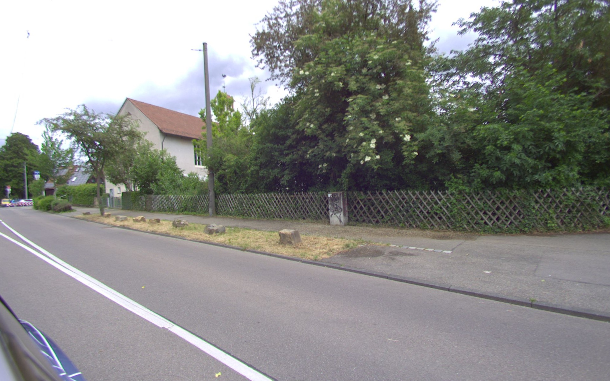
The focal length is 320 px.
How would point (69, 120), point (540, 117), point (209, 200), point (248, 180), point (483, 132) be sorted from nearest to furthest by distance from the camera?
1. point (540, 117)
2. point (483, 132)
3. point (248, 180)
4. point (209, 200)
5. point (69, 120)

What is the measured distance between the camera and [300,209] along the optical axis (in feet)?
42.5

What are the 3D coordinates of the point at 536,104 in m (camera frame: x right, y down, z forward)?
(6.11, -2.13, 8.19)

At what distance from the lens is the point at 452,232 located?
908 centimetres

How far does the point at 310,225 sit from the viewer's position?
39.1 feet

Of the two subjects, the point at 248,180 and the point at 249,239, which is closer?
the point at 249,239

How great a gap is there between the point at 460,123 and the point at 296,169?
20.7ft

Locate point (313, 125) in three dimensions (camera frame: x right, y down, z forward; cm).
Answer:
(44, -200, 1023)

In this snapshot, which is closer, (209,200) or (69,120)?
(209,200)

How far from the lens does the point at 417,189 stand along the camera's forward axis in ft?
32.8

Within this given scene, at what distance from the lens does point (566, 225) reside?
27.9 feet

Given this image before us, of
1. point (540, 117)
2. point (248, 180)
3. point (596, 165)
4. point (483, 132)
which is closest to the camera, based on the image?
point (540, 117)

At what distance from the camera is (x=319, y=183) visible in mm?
12866

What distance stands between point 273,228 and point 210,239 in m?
2.58

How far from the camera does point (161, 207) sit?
21870 millimetres

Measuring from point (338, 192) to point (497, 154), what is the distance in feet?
15.9

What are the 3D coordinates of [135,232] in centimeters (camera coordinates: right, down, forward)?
(-692, 177, 1332)

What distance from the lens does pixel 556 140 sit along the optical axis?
28.6 feet

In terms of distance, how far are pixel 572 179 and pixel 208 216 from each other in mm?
14997

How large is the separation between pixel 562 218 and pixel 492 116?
128 inches

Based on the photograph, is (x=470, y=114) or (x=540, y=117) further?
(x=470, y=114)

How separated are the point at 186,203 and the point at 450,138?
1538 centimetres

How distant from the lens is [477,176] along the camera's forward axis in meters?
9.05
